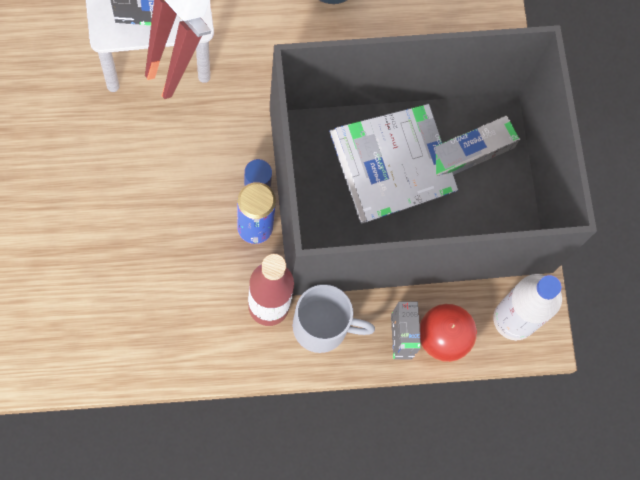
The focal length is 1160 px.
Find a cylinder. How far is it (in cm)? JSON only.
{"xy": [258, 172], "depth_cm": 170.5}
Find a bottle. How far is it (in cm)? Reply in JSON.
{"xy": [528, 306], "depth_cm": 156.4}
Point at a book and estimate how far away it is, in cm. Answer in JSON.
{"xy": [391, 162], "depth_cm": 167.4}
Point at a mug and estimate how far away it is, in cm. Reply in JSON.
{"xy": [325, 319], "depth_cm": 169.3}
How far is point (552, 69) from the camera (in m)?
1.636
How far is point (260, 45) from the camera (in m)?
1.812
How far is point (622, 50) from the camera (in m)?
2.744
